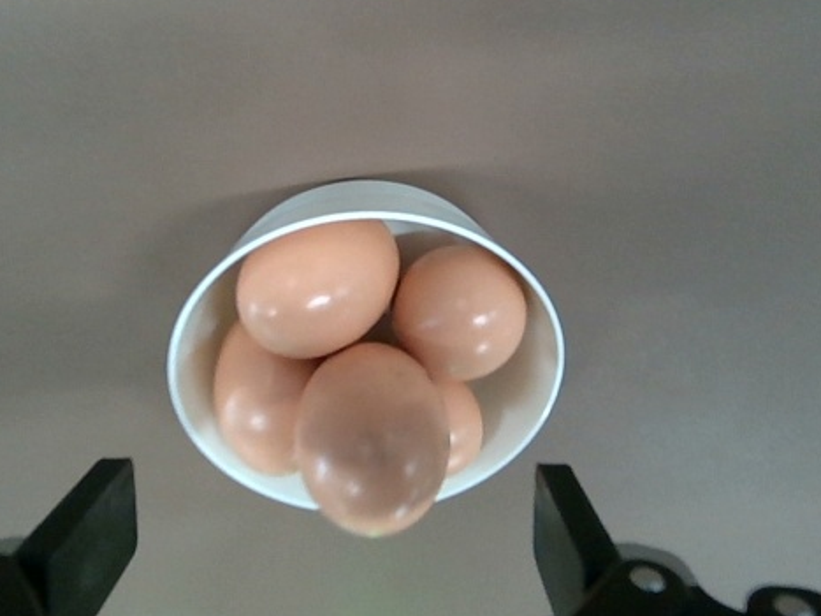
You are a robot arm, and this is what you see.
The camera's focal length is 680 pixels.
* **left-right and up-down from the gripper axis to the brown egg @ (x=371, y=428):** Right 0.7 cm and up 0.7 cm.
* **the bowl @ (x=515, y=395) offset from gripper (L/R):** Right 5.5 cm.
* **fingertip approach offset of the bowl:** 6.4 cm.
